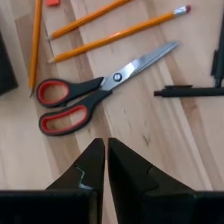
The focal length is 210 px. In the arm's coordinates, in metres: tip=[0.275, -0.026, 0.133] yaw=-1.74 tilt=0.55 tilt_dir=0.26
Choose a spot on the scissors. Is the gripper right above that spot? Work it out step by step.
Scissors: at (97, 96)
Spot straight below the gripper: (130, 146)
Error right in the picture: about -0.037 m
Error up in the picture: about 0.060 m
Picture right, in the arm's axes = (cos(yaw), sin(yaw)) = (cos(-1.74), sin(-1.74)) = (-0.168, -0.986)
Picture up, in the arm's axes = (-sin(yaw), cos(yaw)) = (0.986, -0.168)
Move = error right * picture right + error up * picture up = -0.037 * (-0.168, -0.986) + 0.060 * (0.986, -0.168) = (0.065, 0.026) m
Goal = tip + move = (0.275, -0.026) + (0.065, 0.026) = (0.340, 0.000) m
Distance to move = sqrt(0.065^2 + 0.026^2) = 0.070 m
Lined up (within 0.02 m)? 0.070 >= 0.02, so no
